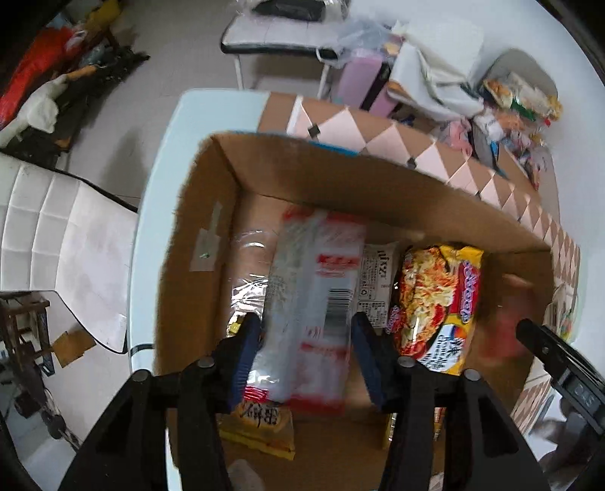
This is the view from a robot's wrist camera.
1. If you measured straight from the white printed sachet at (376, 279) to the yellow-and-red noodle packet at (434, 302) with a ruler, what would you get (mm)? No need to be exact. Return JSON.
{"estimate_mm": 62}
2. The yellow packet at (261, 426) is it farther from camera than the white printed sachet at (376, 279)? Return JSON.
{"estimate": false}
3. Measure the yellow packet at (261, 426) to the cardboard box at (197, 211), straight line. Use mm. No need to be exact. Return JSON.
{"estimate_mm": 171}
